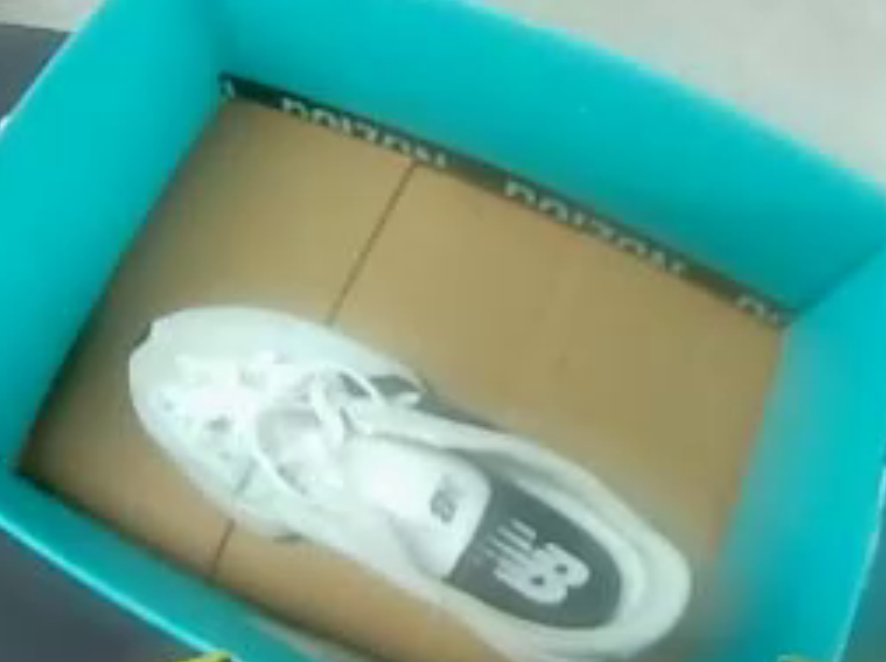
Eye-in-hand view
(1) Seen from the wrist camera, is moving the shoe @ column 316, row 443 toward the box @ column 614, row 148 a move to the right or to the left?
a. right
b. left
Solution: a
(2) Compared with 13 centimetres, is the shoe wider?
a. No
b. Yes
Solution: a
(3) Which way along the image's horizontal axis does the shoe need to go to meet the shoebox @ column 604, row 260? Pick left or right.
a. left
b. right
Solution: b
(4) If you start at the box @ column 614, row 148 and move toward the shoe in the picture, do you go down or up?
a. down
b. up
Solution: a
